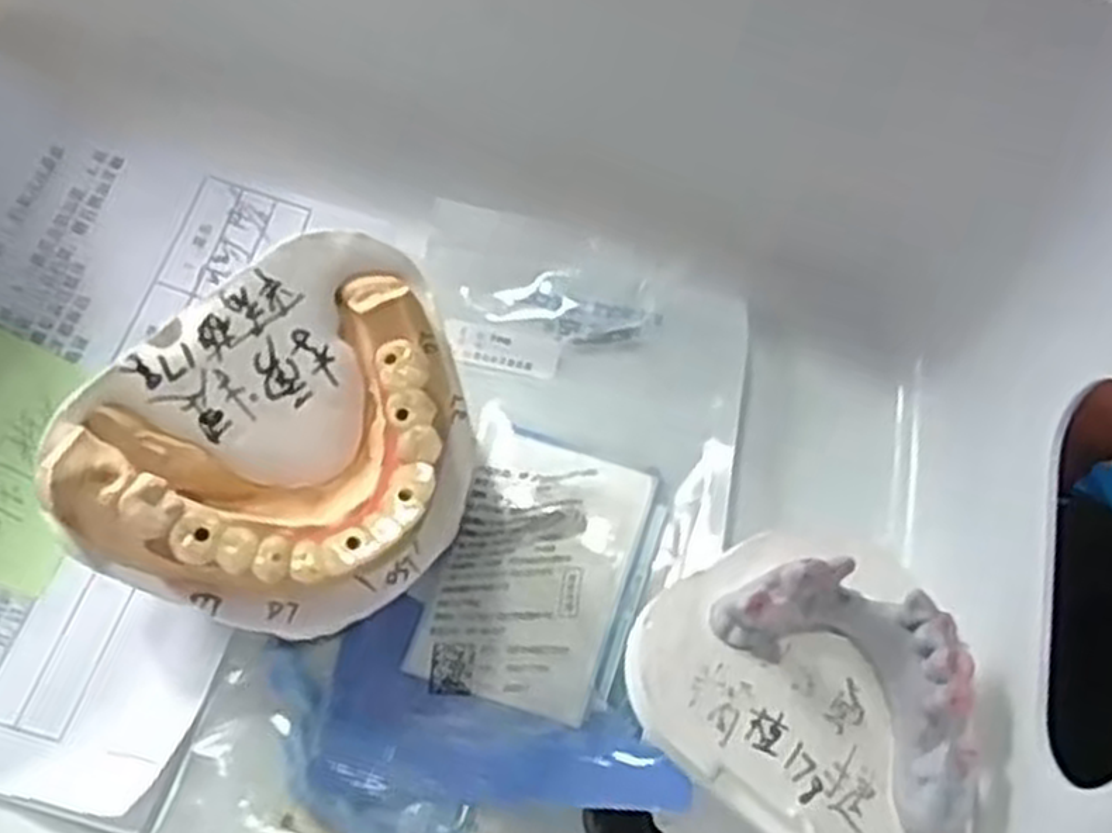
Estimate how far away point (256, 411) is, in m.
0.199
